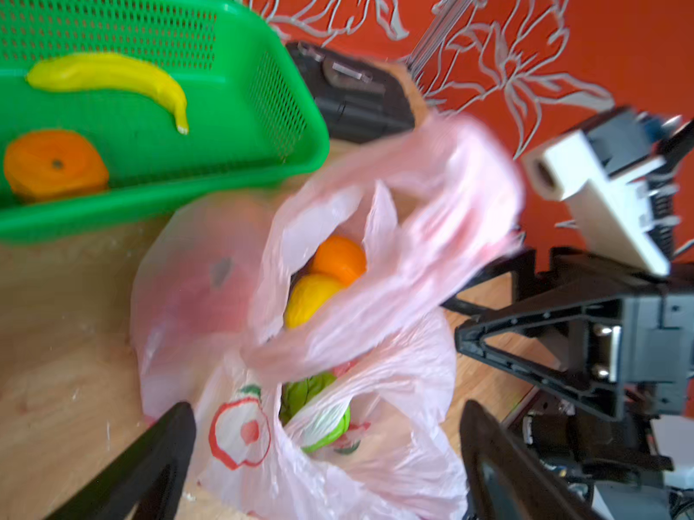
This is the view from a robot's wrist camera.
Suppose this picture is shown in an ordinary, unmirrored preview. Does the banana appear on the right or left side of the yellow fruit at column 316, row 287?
Left.
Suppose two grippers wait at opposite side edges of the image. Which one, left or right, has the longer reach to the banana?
Right.
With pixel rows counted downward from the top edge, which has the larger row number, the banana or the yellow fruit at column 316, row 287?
The yellow fruit.
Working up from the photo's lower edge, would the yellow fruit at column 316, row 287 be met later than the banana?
No.
